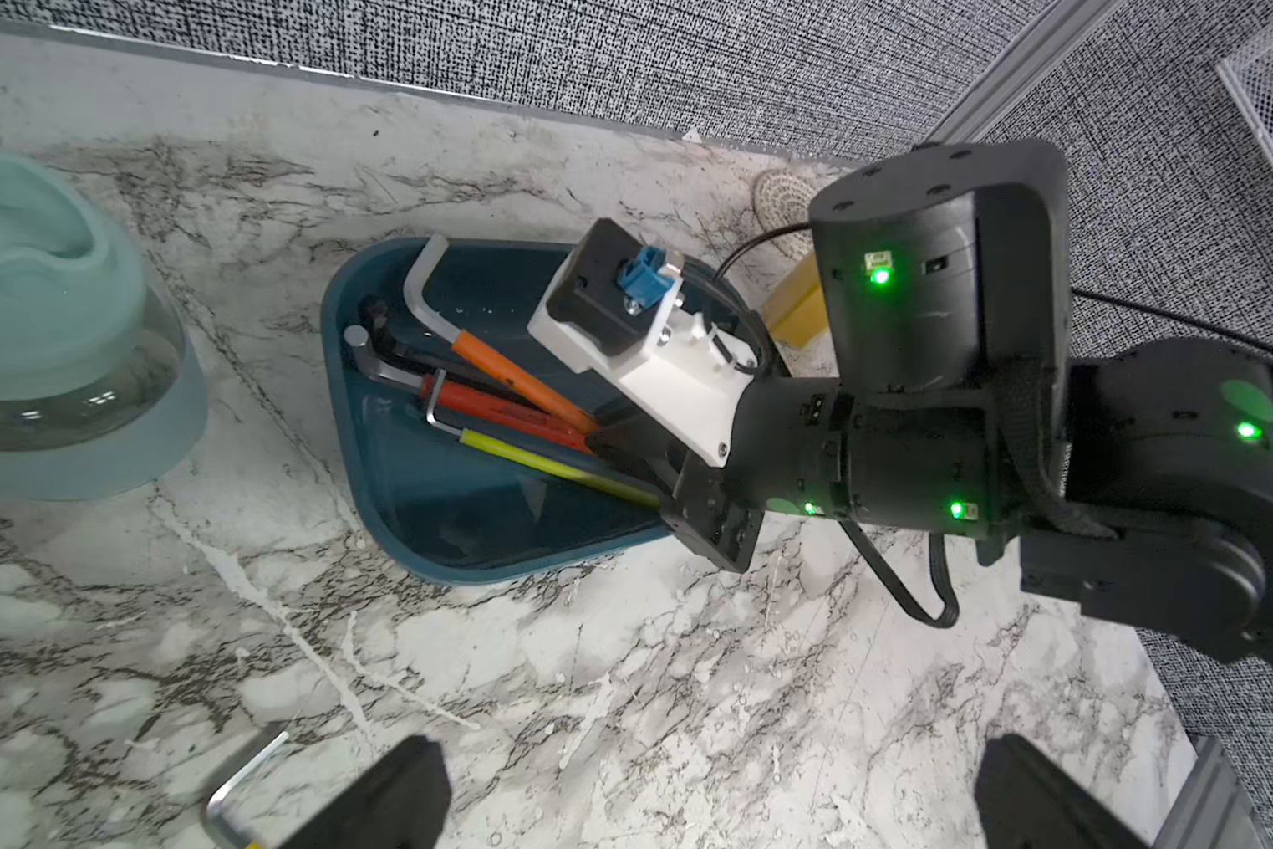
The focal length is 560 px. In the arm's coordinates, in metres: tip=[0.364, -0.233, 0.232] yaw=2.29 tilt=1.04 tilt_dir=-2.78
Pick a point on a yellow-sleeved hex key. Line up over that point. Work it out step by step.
Yellow-sleeved hex key: pixel (224, 827)
Going straight down, the gripper lands at: (461, 753)
Offset right in the image ≈ -0.081 m
Offset up in the image ≈ -0.023 m
Image right, in the arm's axes = (cos(yaw), sin(yaw)) = (cos(2.29), sin(2.29)) = (-0.659, 0.752)
Image up, in the arm's axes = (-sin(yaw), cos(yaw)) = (-0.752, -0.659)
Move = offset right · image right + offset up · image up = -0.081 · (-0.659, 0.752) + (-0.023) · (-0.752, -0.659) = (0.071, -0.046) m
Goal = tip + move = (0.364, -0.233) + (0.071, -0.046) = (0.435, -0.279) m
Length of the move = √(0.071² + (-0.046)²) = 0.085 m
Lined up before the move (within 0.02 m)? 0.085 ≥ 0.02, so no
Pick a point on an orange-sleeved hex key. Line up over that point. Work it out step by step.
Orange-sleeved hex key: pixel (516, 380)
Going straight down, the gripper lands at: (461, 753)
Offset right in the image ≈ -0.015 m, ignoring height (the point only appears right of the landing spot because of the viewpoint)
Offset up in the image ≈ 0.145 m
Image right, in the arm's axes = (cos(yaw), sin(yaw)) = (cos(2.29), sin(2.29)) = (-0.659, 0.752)
Image up, in the arm's axes = (-sin(yaw), cos(yaw)) = (-0.752, -0.659)
Move = offset right · image right + offset up · image up = -0.015 · (-0.659, 0.752) + 0.145 · (-0.752, -0.659) = (-0.099, -0.107) m
Goal = tip + move = (0.364, -0.233) + (-0.099, -0.107) = (0.265, -0.340) m
Length of the move = √((-0.099)² + (-0.107)²) = 0.146 m
Lined up before the move (within 0.02 m)? 0.146 ≥ 0.02, so no
